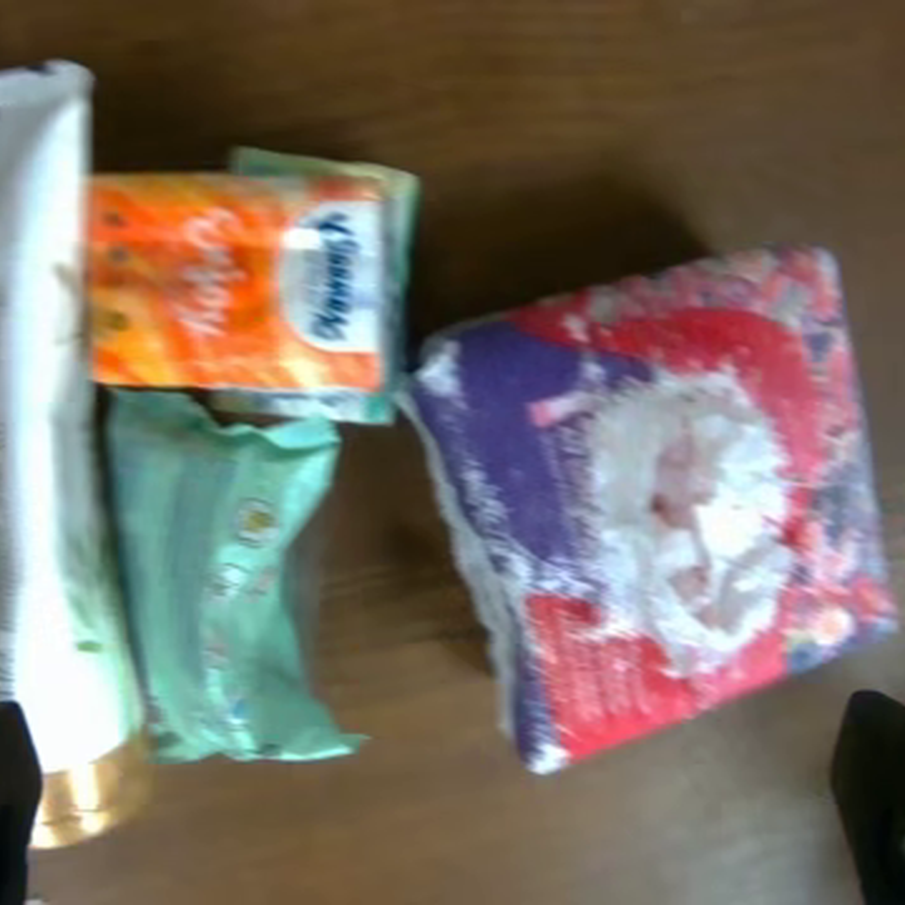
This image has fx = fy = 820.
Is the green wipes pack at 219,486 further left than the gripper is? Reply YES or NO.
YES
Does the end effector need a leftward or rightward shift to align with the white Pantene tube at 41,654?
Left
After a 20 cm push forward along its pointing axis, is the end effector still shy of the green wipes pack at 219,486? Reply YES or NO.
NO
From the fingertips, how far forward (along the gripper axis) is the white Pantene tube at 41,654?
About 0.101 m
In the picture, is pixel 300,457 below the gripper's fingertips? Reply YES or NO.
NO
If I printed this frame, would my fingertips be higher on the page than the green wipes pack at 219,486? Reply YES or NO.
NO
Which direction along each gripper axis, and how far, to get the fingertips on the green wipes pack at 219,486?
Left: 0.059 m, down: 0.031 m, forward: 0.120 m
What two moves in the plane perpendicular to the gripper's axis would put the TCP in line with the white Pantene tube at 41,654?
Left: 0.108 m, down: 0.072 m
